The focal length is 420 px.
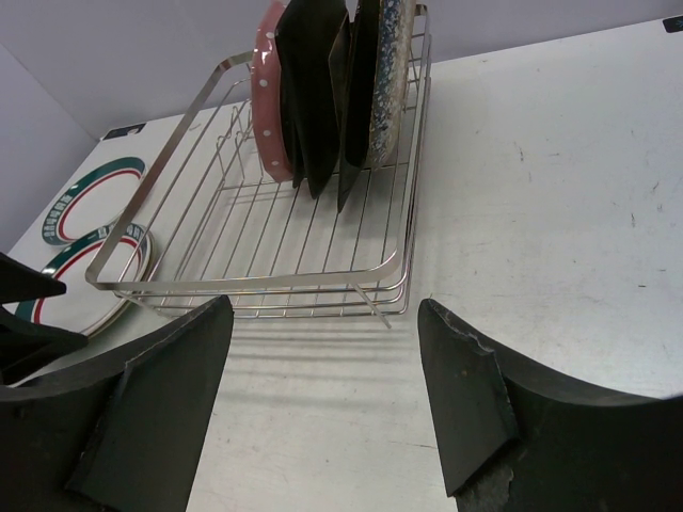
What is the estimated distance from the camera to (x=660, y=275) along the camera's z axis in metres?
0.327

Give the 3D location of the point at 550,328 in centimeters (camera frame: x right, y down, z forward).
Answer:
(16.6, 5.2, 33.2)

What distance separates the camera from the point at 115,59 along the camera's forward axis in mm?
753

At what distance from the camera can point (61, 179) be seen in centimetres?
85.8

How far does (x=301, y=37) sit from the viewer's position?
0.351 meters

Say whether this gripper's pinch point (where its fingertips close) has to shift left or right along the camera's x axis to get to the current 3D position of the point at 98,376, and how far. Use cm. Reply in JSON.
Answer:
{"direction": "left", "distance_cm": 4.0}

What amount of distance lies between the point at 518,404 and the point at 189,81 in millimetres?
842

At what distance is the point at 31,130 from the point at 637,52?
1.009 meters

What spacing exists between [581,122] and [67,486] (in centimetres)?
52.9

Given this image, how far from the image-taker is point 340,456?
12.83 inches

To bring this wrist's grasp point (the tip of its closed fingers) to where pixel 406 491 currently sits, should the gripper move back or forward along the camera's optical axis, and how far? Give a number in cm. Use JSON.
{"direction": "forward", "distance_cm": 14.7}

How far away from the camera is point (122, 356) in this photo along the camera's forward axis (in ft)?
0.295

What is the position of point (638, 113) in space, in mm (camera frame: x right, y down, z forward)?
(312, -157, 434)

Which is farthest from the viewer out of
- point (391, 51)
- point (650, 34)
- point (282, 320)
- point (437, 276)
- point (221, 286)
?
point (650, 34)

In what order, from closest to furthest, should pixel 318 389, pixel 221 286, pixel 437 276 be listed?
1. pixel 221 286
2. pixel 318 389
3. pixel 437 276

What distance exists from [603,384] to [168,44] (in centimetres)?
78.7

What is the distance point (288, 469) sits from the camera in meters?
0.333

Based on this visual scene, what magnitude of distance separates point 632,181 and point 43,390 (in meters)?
0.464

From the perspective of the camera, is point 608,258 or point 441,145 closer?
point 608,258

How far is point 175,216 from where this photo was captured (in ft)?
1.996

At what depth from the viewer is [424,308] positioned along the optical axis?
0.472ft

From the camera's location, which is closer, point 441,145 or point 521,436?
point 521,436

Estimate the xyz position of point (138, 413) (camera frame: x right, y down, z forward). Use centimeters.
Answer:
(-4.0, 3.0, 8.2)

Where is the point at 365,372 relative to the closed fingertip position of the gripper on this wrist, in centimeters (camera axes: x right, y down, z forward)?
(2.7, 7.9, 21.2)

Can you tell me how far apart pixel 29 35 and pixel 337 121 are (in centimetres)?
69.4

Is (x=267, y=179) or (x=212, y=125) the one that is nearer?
(x=267, y=179)

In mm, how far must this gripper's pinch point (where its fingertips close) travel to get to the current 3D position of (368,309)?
254
